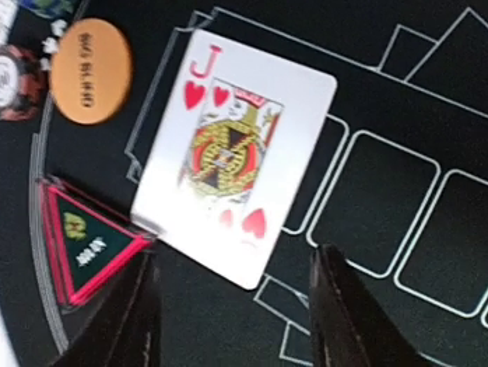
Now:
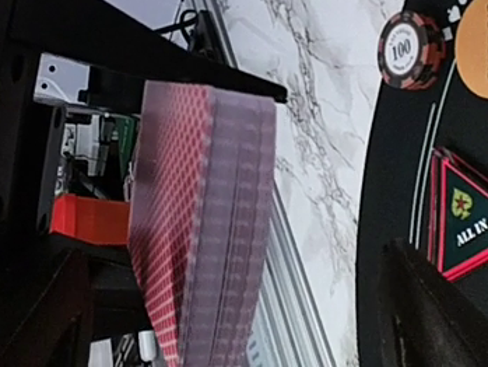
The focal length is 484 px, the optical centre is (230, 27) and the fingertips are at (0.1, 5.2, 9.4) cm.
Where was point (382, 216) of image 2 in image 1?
[5, 248]
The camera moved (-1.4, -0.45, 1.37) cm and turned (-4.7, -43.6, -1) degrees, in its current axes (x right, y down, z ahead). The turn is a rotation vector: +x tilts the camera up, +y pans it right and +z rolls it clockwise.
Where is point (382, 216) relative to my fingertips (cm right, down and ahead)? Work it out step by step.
Same point in image 1: (5, 248)
Lens distortion: too large to triangulate
Depth ≈ 24.5 cm
Right of the camera ≈ 8.4 cm
Down from the camera ≈ 10.4 cm
Offset = (right, down, depth) - fingertips = (8.4, 10.4, 24.5) - (0.1, 5.2, 9.4) = (8.3, 5.2, 15.1) cm
Is that point where the fingertips would close? no
